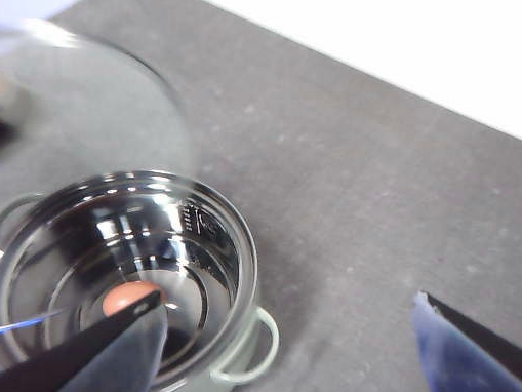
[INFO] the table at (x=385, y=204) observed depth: 63.8cm
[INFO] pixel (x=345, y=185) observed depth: 65.9cm
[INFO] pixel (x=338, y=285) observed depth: 56.2cm
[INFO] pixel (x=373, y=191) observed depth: 65.3cm
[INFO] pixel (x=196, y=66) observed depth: 81.2cm
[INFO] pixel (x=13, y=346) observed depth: 39.2cm
